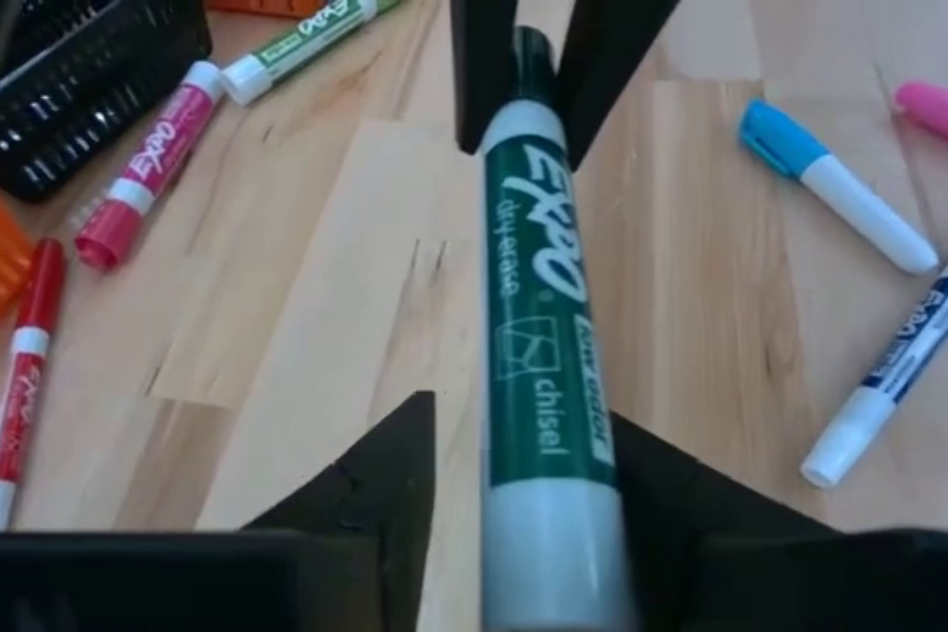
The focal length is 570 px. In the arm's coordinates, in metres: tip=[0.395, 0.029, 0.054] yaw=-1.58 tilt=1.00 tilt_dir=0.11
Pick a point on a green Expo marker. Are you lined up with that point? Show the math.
Green Expo marker: at (546, 334)
Where the gripper would land if lowered straight down: (500, 420)
Offset right in the image ≈ 0.010 m
Offset up in the image ≈ -0.006 m, ignoring height (the point only appears above the landing spot because of the viewpoint)
Image right, in the arm's axes = (cos(yaw), sin(yaw)) = (cos(-1.58), sin(-1.58)) = (-0.009, -1.000)
Image up, in the arm's axes = (-sin(yaw), cos(yaw)) = (1.000, -0.009)
Move = offset right × image right + offset up × image up = 0.010 × (-0.009, -1.000) + (-0.006) × (1.000, -0.009) = (-0.006, -0.010) m
New position = tip + move = (0.395, 0.029) + (-0.006, -0.010) = (0.389, 0.019) m
Length of the move = √((-0.006)² + (-0.010)²) = 0.012 m
Lined up (within 0.02 m)? 0.012 < 0.02, so yes
